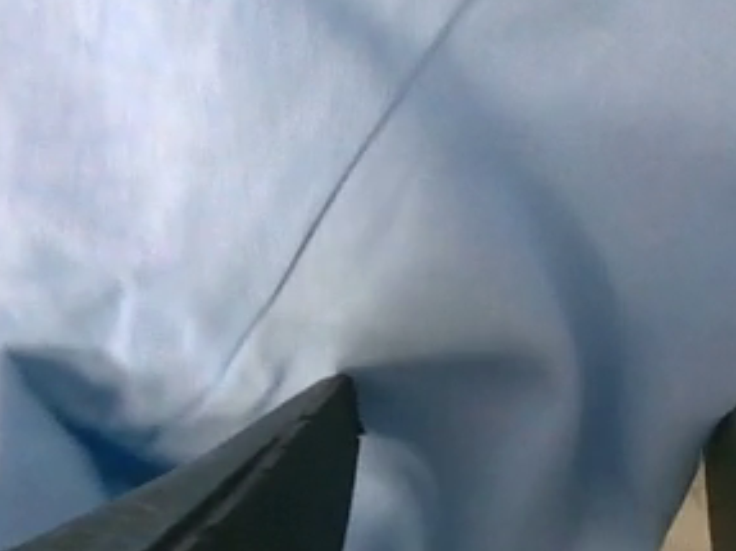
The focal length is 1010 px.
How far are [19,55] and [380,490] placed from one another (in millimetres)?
93

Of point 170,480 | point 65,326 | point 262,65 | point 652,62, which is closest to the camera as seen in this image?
point 170,480

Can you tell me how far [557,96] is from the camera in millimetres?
146

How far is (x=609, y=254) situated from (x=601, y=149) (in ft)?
0.05

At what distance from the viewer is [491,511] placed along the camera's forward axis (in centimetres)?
15.9

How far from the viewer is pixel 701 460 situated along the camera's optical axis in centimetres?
16.2

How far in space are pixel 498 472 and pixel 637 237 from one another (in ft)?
0.14

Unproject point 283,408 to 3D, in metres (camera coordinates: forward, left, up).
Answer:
(0.134, 0.010, -0.017)

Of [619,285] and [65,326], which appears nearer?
[619,285]

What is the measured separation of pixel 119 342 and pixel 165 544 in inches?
4.23

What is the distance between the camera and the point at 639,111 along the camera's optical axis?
0.465 feet

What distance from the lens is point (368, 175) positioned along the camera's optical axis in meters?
0.16

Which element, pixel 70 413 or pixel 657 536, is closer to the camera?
pixel 657 536

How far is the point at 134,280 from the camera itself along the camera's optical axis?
0.19 meters

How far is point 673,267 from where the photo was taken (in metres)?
0.15

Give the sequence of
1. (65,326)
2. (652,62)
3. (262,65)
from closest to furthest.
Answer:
1. (652,62)
2. (262,65)
3. (65,326)

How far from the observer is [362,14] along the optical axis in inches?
5.98

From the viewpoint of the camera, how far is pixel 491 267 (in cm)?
15.6

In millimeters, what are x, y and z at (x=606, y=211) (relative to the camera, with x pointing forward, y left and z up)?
(148, -36, 10)

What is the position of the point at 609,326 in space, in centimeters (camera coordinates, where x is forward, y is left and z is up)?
(15.3, -3.7, -0.8)

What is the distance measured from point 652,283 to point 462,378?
3.4 centimetres

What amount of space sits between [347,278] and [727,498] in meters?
0.07

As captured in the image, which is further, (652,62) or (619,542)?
(619,542)
